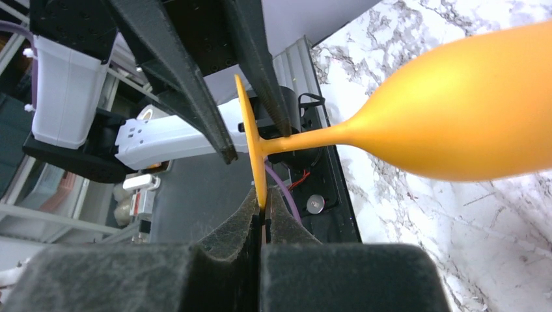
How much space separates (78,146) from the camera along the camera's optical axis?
362 millimetres

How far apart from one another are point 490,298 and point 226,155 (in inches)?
11.51

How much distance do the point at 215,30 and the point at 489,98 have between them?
14.3 cm

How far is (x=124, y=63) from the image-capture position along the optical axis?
60.3cm

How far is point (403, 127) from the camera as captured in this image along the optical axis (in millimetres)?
116

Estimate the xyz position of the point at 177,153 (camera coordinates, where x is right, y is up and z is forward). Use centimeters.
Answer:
(-14.1, 0.7, 39.8)

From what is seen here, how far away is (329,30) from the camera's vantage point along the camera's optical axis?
59.7 cm

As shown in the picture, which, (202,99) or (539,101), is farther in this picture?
(202,99)

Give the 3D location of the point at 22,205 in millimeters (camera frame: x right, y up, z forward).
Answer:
(-1393, -263, 1525)

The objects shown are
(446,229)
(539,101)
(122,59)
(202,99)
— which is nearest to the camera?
(539,101)

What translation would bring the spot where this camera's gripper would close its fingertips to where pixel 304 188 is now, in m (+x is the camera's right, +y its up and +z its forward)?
(0.047, -0.030, 0.295)

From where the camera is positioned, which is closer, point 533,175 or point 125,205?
point 533,175

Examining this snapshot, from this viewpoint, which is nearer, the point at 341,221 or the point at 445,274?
the point at 445,274

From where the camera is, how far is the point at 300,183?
45.1 cm

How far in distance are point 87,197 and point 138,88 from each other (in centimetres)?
96.3

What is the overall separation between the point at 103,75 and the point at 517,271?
0.437 metres

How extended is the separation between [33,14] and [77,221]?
6.020ft

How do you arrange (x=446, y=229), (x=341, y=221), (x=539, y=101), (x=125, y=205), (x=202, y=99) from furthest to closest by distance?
(x=125, y=205) → (x=341, y=221) → (x=446, y=229) → (x=202, y=99) → (x=539, y=101)

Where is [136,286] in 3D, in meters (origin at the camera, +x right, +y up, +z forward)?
(-0.016, -0.014, 0.031)

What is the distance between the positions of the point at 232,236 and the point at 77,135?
355mm

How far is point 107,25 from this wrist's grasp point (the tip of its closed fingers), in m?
0.193

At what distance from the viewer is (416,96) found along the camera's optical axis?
114 mm

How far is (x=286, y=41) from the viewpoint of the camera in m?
0.621

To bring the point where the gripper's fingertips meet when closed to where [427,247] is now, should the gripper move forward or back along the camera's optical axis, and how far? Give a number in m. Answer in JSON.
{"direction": "forward", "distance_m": 0.162}

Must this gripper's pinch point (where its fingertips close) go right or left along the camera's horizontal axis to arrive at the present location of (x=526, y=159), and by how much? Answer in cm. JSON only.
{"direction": "right", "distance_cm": 10.1}

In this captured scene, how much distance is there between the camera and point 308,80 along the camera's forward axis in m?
0.548

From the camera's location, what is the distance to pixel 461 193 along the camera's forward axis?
0.312 meters
